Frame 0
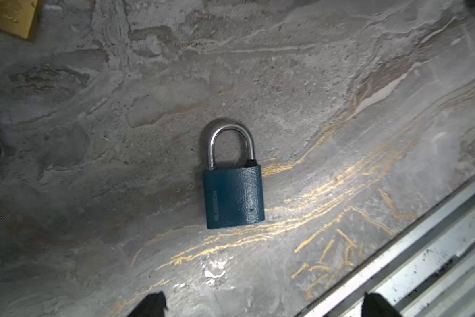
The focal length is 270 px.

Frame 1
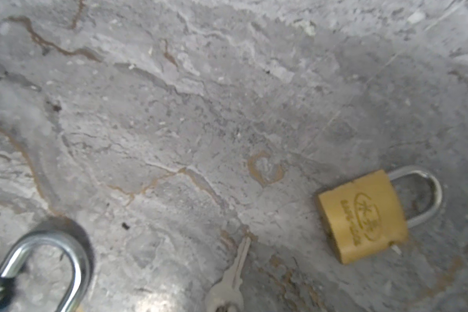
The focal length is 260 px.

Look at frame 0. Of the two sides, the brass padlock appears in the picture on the left.
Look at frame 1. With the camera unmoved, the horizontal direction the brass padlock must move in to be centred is left.
